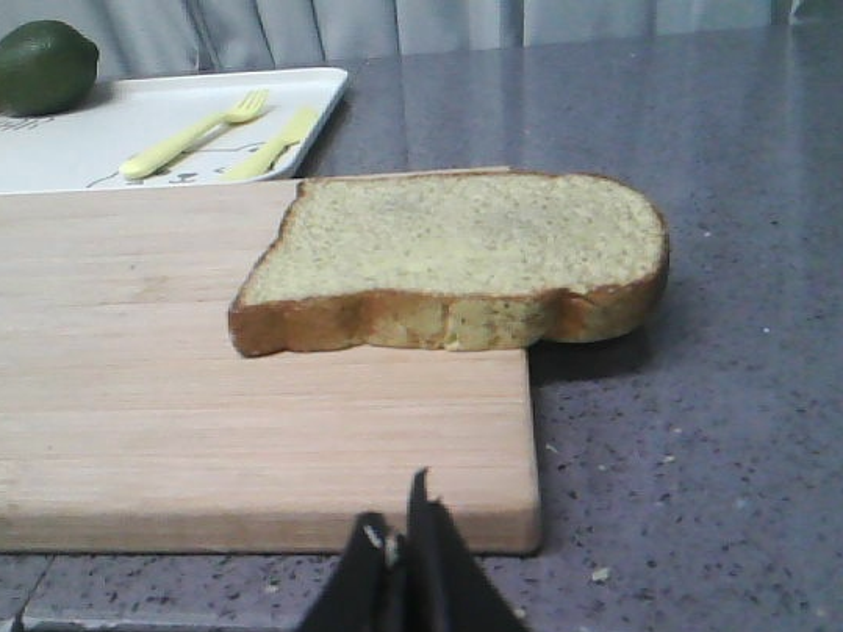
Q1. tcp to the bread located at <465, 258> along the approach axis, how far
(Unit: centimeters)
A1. 15.6 cm

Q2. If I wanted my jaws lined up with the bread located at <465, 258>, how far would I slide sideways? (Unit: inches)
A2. right: 0.8 in

